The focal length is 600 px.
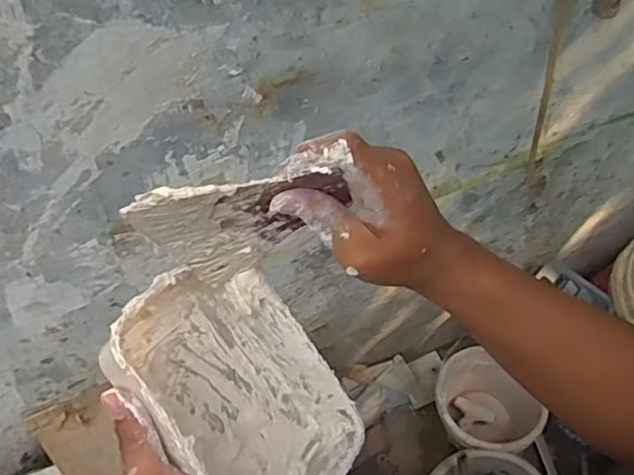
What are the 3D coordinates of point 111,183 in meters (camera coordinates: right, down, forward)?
(-0.212, -0.057, 0.653)

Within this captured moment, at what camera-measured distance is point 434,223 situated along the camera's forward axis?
1.203 feet

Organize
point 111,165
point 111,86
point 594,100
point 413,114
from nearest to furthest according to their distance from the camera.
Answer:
1. point 111,86
2. point 111,165
3. point 413,114
4. point 594,100

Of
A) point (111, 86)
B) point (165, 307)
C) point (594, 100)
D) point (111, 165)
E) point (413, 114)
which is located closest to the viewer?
point (165, 307)

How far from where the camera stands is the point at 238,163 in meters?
0.702

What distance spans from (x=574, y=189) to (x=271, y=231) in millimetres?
963

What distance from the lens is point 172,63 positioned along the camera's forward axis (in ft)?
1.831

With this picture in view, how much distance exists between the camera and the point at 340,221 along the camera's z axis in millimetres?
338

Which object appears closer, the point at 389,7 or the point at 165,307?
the point at 165,307

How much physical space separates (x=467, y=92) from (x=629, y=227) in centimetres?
92.5

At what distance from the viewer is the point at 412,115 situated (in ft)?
2.487

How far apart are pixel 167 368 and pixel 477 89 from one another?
22.26 inches

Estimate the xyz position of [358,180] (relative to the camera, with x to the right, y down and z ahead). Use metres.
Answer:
(0.022, -0.030, 0.307)

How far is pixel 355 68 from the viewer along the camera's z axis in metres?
0.646

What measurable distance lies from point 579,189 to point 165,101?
896 mm

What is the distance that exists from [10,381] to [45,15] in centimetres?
59.4

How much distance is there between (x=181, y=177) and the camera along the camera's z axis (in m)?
0.691

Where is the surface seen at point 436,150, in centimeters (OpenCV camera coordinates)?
(17.5, -12.7, 84.6)

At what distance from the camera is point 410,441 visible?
5.005 ft

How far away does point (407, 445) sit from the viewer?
4.990ft

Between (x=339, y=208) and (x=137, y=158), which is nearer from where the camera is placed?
(x=339, y=208)

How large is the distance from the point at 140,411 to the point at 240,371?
0.281 feet

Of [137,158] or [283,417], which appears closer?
[283,417]
